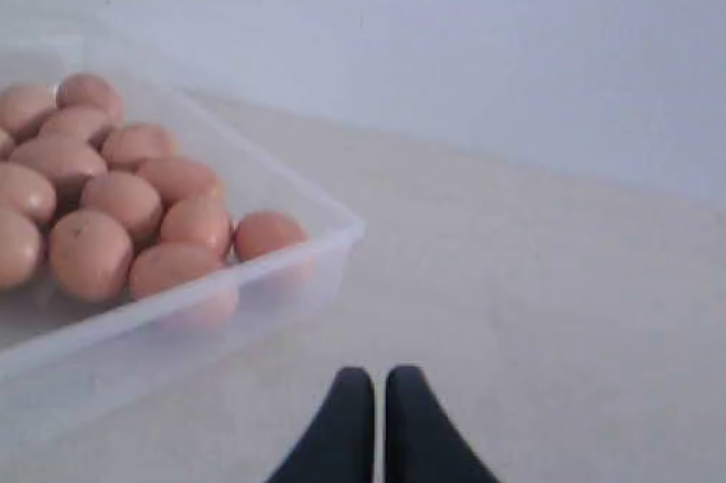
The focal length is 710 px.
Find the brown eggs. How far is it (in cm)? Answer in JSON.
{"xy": [91, 250], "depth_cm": 36.9}
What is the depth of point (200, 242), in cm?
40.7
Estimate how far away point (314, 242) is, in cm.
39.1
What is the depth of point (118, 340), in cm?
32.3
